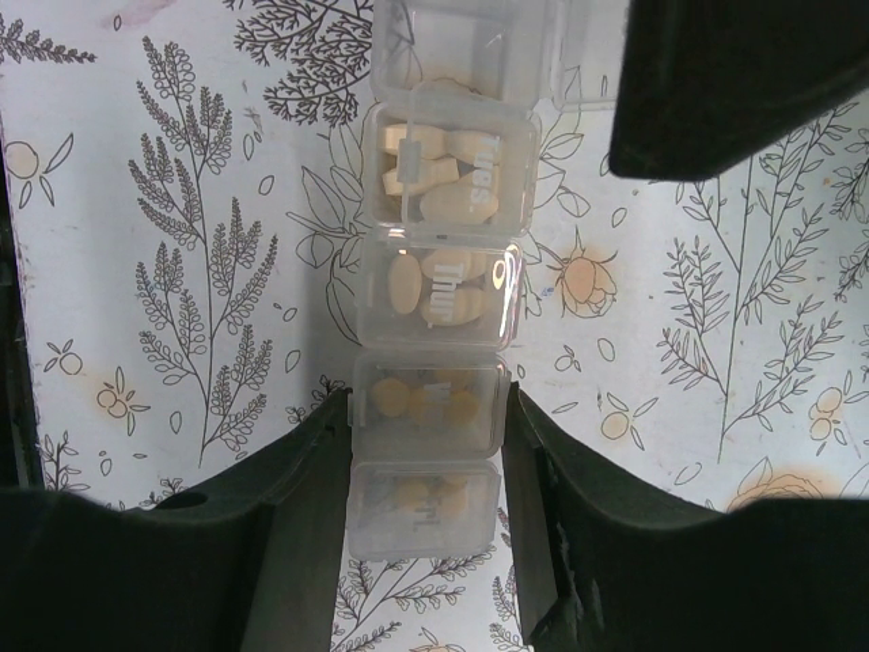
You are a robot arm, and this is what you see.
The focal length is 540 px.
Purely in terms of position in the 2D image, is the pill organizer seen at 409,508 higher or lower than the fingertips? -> Lower
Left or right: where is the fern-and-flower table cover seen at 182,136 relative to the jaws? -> Left
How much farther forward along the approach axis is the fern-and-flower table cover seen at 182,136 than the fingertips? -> 0.041 metres
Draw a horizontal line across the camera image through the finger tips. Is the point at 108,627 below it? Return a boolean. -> True
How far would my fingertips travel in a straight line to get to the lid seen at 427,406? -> 0.013 metres
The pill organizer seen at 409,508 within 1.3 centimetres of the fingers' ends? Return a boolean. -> False
